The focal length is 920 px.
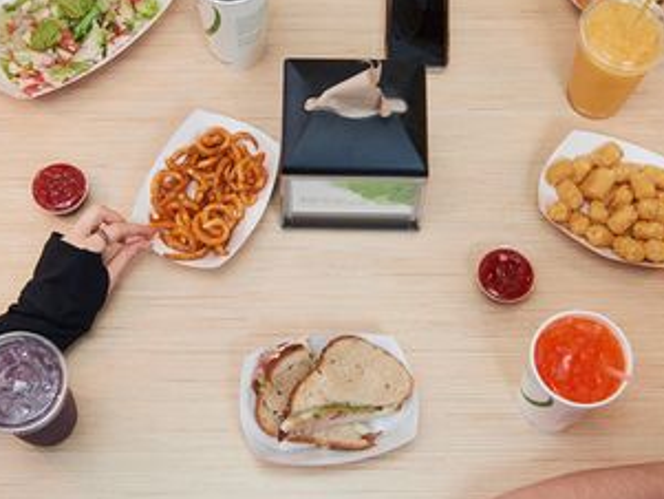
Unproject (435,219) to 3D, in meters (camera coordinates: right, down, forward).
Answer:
(0.16, -0.05, 1.47)

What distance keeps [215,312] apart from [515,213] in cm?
50

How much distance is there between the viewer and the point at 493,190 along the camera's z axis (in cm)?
150

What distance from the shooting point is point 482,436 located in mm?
1339

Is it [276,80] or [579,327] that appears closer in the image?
[579,327]

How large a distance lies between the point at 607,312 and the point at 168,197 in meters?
0.69

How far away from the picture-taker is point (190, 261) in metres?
1.40

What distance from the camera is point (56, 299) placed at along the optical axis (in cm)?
131

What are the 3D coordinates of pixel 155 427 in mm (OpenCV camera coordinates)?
(-256, 257, 1320)

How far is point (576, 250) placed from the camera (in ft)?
4.80

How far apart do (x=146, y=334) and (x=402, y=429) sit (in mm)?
404

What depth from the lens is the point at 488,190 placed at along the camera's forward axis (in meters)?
1.50

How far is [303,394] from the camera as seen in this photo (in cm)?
129

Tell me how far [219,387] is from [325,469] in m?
0.19

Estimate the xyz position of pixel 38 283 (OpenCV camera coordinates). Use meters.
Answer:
(-0.43, 0.05, 1.32)

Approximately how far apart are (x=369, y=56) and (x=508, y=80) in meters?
0.24

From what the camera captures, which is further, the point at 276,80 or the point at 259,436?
the point at 276,80

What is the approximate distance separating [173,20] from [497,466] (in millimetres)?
919

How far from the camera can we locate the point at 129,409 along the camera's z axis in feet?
4.36

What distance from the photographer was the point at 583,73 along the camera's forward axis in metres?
1.50
